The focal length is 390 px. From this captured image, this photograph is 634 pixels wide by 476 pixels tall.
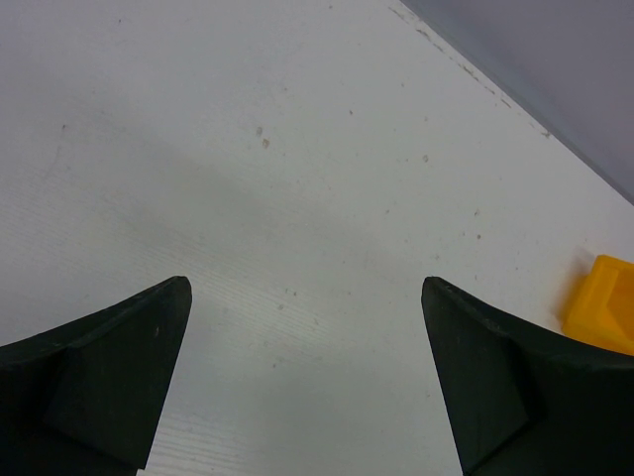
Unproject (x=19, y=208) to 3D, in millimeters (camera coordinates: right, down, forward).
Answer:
(-191, -20, 239)

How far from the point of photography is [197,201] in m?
0.293

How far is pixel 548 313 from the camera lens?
0.475 metres

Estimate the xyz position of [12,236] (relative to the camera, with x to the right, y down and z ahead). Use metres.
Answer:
(-0.192, -0.003, 0.235)

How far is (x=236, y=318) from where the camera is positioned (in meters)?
0.293

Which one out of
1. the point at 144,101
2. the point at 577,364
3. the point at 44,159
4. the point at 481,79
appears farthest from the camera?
the point at 481,79

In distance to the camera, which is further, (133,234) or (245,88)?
(245,88)

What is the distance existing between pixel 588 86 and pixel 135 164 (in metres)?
0.546

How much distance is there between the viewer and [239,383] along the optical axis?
11.25 inches

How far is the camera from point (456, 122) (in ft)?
1.469

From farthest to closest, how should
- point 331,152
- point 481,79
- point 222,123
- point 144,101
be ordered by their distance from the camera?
point 481,79 → point 331,152 → point 222,123 → point 144,101

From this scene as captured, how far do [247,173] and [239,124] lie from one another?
0.042 m

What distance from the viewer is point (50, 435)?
0.074m

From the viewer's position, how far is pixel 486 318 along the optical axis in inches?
3.87

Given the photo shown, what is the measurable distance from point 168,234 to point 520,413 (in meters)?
0.256

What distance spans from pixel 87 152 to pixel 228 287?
0.442ft

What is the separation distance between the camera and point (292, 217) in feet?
1.077

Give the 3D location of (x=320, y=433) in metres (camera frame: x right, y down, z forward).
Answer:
(-0.002, 0.155, 0.310)

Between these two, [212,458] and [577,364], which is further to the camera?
[212,458]

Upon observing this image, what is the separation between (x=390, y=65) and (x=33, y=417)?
1.398ft

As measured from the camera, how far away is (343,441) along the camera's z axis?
31.8 centimetres

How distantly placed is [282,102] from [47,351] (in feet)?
0.994

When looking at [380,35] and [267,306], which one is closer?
[267,306]
